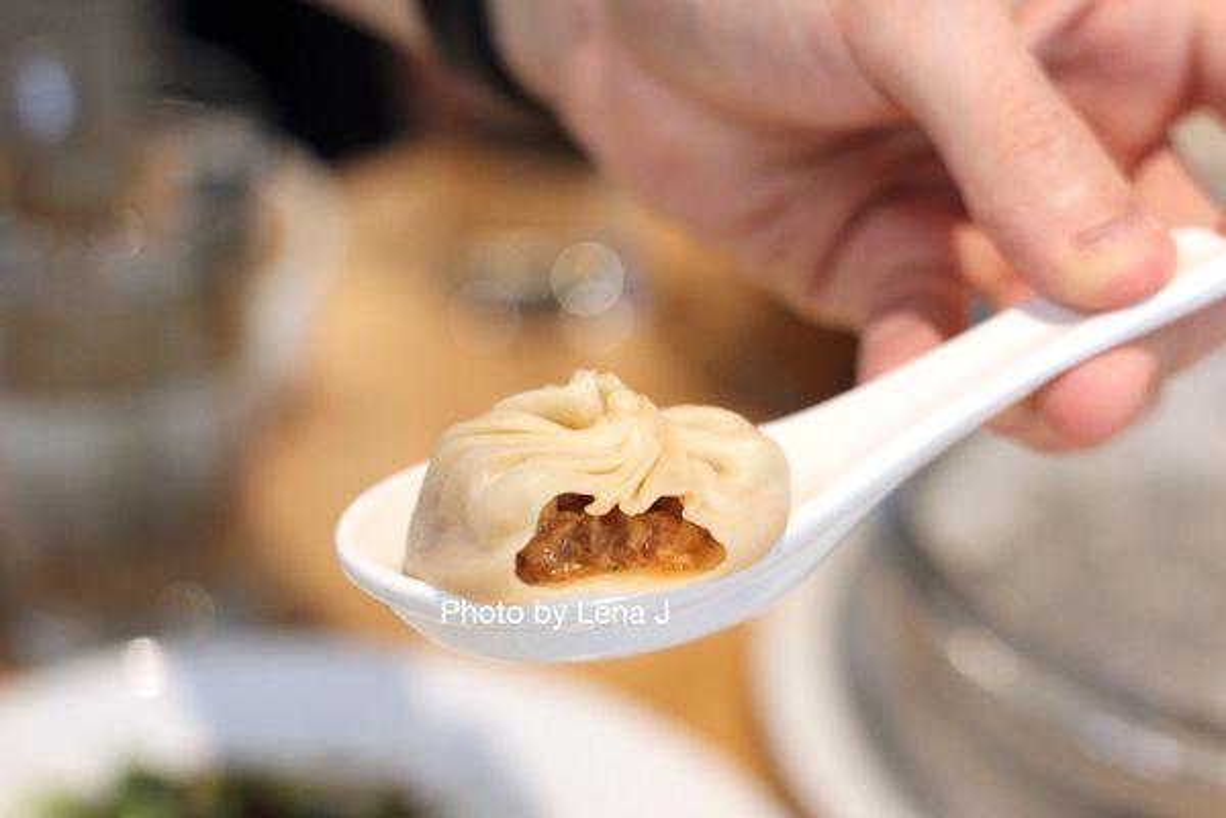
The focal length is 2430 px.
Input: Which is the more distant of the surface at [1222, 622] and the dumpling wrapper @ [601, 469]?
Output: It's the surface at [1222, 622].
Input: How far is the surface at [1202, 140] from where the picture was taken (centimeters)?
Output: Depth: 43 cm.
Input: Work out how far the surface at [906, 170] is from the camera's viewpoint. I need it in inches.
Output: 16 in or so.
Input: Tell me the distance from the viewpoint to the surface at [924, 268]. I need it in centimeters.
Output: Depth: 39 cm.
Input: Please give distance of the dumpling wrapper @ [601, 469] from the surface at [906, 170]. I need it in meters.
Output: About 0.12 m, straight-line.
